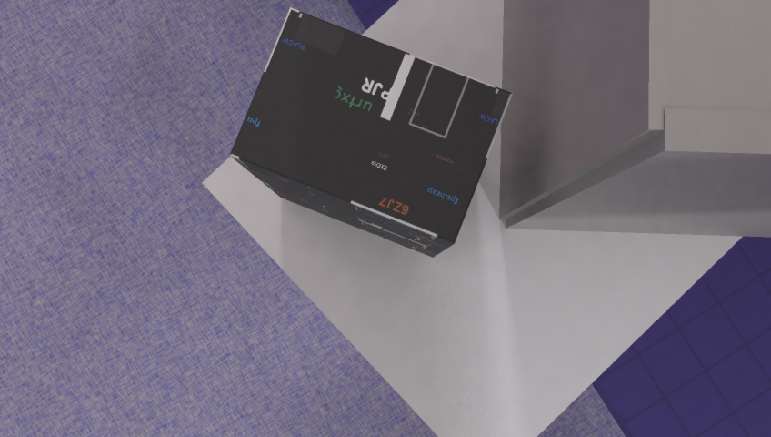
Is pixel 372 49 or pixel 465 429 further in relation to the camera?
pixel 465 429

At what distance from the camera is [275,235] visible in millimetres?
460

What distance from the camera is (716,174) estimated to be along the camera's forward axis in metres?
0.230

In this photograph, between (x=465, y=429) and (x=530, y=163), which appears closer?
(x=530, y=163)

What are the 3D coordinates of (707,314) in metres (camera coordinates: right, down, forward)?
(0.173, 0.051, 0.457)

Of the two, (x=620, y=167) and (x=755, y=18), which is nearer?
(x=755, y=18)

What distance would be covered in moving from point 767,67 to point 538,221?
212 millimetres

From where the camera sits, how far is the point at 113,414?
1186 mm

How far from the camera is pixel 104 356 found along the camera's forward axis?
1.193 meters

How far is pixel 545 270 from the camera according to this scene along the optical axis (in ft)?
1.502

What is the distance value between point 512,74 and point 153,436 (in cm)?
92.9

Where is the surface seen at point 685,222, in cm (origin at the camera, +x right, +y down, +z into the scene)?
(13.6, 0.2, 38.4)

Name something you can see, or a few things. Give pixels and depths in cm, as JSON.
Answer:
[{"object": "box", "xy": [369, 133], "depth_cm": 31.1}]

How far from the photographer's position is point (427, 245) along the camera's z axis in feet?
1.231

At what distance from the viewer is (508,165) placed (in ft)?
1.408

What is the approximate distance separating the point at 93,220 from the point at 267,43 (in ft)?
1.162

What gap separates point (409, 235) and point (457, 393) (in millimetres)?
132

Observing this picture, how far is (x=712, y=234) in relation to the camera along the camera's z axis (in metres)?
0.453
